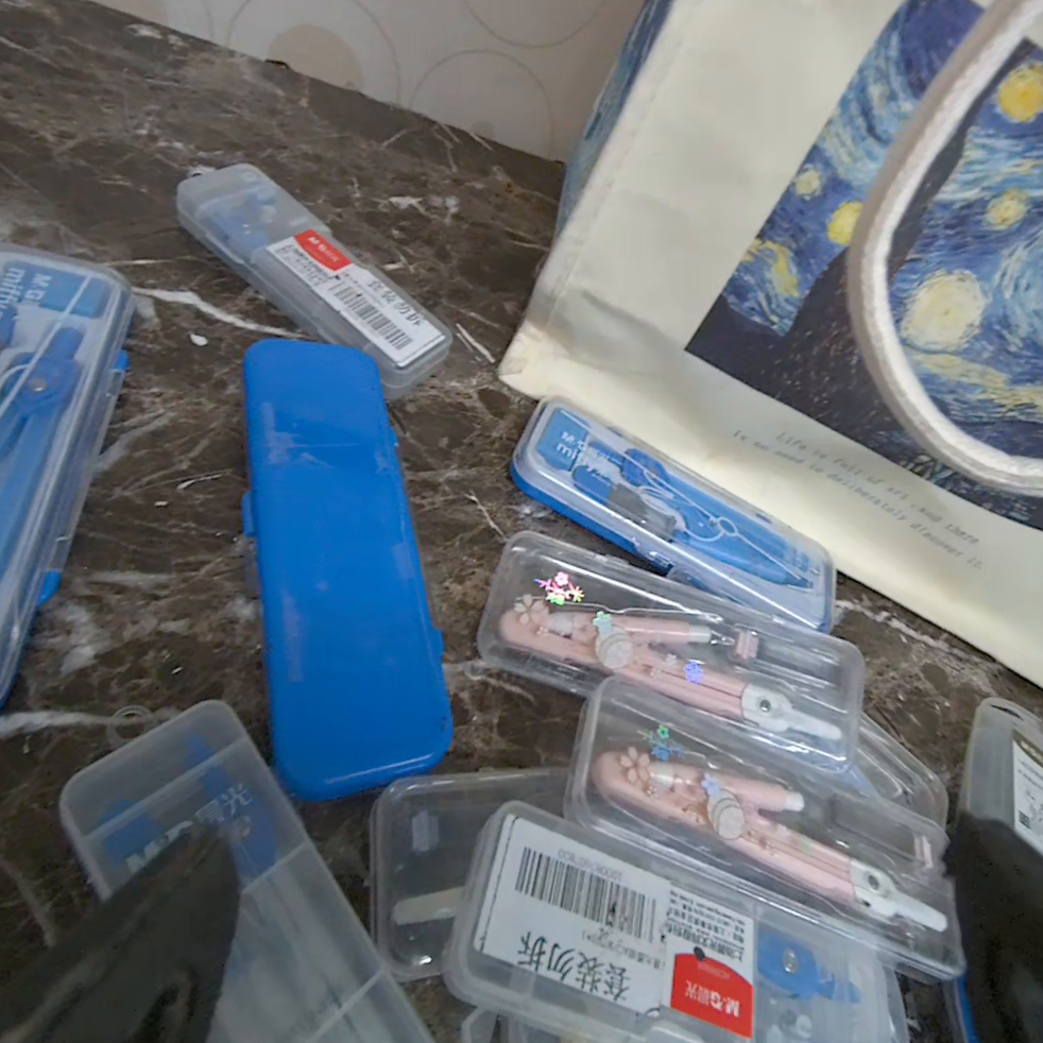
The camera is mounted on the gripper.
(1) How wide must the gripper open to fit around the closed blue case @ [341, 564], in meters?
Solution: roughly 0.050 meters
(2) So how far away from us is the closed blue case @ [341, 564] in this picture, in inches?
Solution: roughly 9.2 inches
